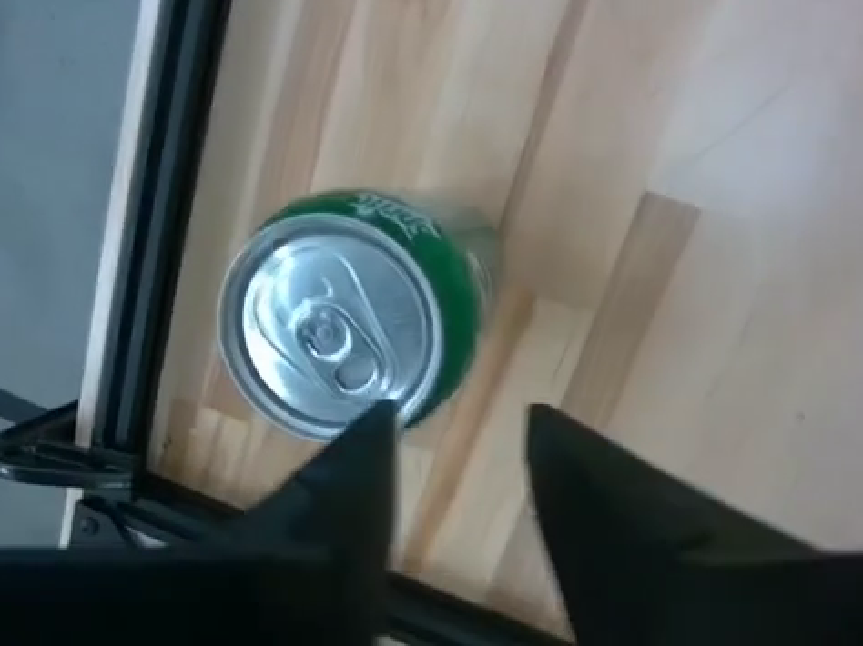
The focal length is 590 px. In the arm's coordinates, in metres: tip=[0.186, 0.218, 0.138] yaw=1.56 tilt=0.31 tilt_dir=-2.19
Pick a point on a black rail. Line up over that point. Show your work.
Black rail: pixel (159, 228)
Where the gripper would land: (523, 311)
Offset right in the image ≈ -0.155 m
Offset up in the image ≈ 0.035 m
Image right, in the arm's axes = (cos(yaw), sin(yaw)) = (cos(1.56), sin(1.56)) = (0.011, 1.000)
Image up, in the arm's axes = (-sin(yaw), cos(yaw)) = (-1.000, 0.011)
Move = offset right * image right + offset up * image up = -0.155 * (0.011, 1.000) + 0.035 * (-1.000, 0.011) = (-0.037, -0.155) m
New position = tip + move = (0.186, 0.218) + (-0.037, -0.155) = (0.149, 0.063) m
Distance to move = sqrt((-0.037)^2 + (-0.155)^2) = 0.159 m
Already lined up (within 0.02 m)? 0.159 >= 0.02, so no
